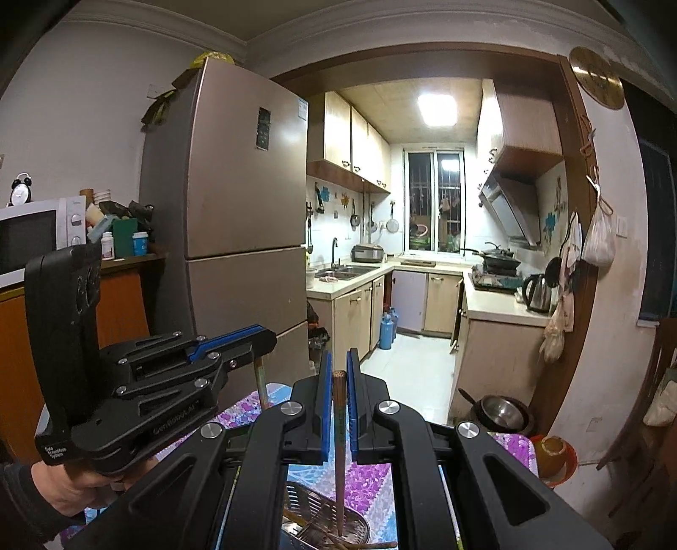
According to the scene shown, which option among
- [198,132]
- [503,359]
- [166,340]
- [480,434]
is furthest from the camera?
[503,359]

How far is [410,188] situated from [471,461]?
340.2 centimetres

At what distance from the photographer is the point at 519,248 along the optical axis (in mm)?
1869

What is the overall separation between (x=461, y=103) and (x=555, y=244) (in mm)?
1409

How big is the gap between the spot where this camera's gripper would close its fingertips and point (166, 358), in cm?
11.9

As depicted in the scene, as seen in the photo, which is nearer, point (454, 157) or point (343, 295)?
point (343, 295)

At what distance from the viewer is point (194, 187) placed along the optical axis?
0.64 metres

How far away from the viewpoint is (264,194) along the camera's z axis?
2.875ft

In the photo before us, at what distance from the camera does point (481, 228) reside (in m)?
2.69

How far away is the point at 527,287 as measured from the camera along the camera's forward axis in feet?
3.87

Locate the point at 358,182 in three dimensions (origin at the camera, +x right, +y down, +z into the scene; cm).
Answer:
(21.4, -106.2, 247.7)

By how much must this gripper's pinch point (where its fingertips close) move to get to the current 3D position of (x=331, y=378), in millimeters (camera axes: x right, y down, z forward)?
(-3, 1, -26)

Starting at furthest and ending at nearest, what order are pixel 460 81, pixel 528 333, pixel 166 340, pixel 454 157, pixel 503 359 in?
pixel 454 157, pixel 460 81, pixel 503 359, pixel 528 333, pixel 166 340

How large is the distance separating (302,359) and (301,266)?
1.443 feet

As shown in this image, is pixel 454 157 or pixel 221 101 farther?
pixel 454 157

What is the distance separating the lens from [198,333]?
0.72 meters

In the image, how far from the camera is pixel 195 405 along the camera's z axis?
0.10 m

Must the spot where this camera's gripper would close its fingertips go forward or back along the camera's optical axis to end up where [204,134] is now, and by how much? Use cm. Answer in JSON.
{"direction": "forward", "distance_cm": 48.4}

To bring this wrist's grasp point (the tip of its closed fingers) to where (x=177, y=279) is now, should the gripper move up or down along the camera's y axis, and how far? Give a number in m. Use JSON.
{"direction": "up", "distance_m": 0.067}

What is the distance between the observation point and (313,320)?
64.31 inches

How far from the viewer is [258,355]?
16.7cm

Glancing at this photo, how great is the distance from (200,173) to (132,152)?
679 millimetres

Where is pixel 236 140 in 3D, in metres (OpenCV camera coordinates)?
(-0.333, -0.491, 0.717)

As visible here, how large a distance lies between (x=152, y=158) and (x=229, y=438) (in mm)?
1200

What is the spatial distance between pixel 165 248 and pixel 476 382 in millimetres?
1635

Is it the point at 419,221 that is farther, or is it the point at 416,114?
the point at 419,221

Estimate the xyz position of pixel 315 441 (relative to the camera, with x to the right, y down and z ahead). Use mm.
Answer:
(-7, 47, 69)
